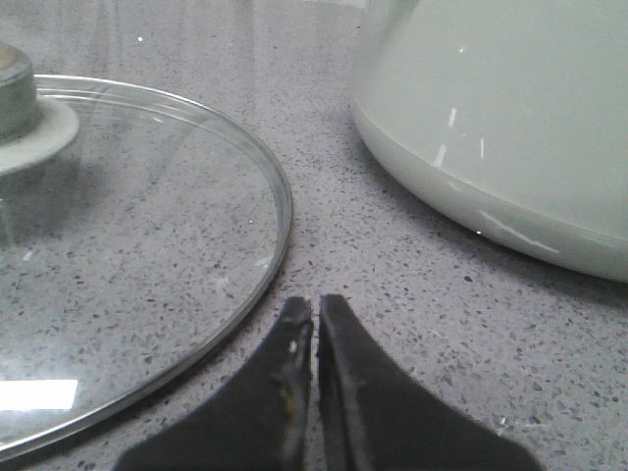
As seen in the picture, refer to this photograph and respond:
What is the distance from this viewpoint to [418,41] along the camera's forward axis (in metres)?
0.195

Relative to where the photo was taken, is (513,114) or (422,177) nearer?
(513,114)

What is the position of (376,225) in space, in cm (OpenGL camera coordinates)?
(2.9, -0.4, -23.0)

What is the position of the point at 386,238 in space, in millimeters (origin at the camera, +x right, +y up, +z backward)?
(33, -11, -222)

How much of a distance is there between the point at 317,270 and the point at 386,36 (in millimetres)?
106

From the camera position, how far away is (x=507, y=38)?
0.167m

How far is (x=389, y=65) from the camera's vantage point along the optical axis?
21.3 cm

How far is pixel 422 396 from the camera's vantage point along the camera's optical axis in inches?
2.82

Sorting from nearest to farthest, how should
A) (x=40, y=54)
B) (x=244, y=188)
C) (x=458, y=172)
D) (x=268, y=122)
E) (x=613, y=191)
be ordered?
(x=613, y=191)
(x=458, y=172)
(x=244, y=188)
(x=268, y=122)
(x=40, y=54)

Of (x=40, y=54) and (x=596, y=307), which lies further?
(x=40, y=54)

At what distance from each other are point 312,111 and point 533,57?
0.606ft

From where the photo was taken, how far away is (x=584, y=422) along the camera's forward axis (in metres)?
0.155

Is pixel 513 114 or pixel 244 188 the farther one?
pixel 244 188

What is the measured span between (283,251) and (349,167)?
8.7 cm

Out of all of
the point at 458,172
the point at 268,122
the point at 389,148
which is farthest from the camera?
the point at 268,122

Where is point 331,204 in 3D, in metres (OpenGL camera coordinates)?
(0.008, 0.006, -0.240)

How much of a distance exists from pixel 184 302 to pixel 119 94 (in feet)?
0.635

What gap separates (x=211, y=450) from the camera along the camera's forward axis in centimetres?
5.8

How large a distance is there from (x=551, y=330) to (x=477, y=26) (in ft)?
0.382

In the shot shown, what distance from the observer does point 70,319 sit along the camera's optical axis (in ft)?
0.538

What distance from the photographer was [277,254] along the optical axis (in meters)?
0.201

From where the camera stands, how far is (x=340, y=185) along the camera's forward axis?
0.834 feet

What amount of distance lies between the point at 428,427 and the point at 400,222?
17.4cm
